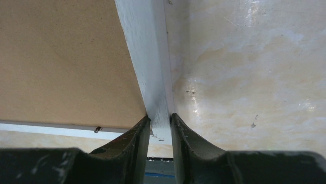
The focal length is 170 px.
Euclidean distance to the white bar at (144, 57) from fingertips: 6.3 cm.
